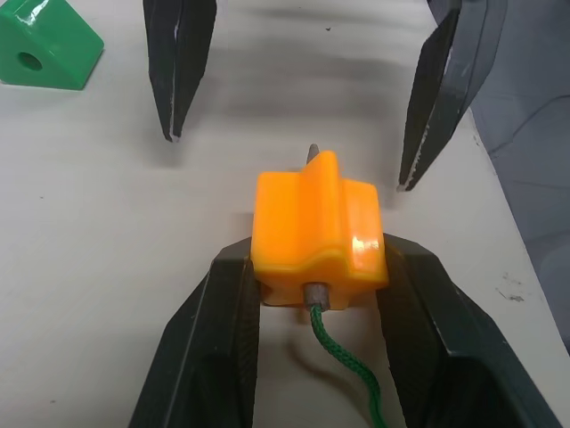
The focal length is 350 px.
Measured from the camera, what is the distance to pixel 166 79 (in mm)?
101

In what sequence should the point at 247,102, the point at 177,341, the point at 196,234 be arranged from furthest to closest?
the point at 247,102
the point at 196,234
the point at 177,341

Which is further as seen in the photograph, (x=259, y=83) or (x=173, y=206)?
(x=259, y=83)

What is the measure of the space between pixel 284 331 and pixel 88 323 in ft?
0.169

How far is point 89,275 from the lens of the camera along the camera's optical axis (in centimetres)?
9.8

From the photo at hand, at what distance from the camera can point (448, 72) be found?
0.307 ft

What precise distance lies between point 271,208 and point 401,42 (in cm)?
13.5

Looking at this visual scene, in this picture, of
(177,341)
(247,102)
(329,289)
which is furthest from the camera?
(247,102)

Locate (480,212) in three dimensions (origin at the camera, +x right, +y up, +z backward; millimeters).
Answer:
(66, 0, -117)

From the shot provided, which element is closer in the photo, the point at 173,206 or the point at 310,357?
the point at 310,357

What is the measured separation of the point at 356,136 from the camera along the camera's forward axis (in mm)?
134

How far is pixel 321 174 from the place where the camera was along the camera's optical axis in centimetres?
8.6

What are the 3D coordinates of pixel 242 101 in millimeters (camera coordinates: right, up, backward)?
(-17, 44, -139)

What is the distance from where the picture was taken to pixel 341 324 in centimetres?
9.3

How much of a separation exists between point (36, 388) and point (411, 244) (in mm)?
96

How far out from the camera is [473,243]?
0.361 ft

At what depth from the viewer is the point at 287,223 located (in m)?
0.084

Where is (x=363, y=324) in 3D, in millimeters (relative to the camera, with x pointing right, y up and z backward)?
(21, -30, -92)

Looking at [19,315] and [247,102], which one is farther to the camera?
[247,102]

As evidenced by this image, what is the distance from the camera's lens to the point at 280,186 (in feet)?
0.294

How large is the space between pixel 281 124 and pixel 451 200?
67 millimetres

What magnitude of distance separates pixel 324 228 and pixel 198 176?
0.059 m

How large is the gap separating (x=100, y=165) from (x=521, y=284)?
0.457 ft
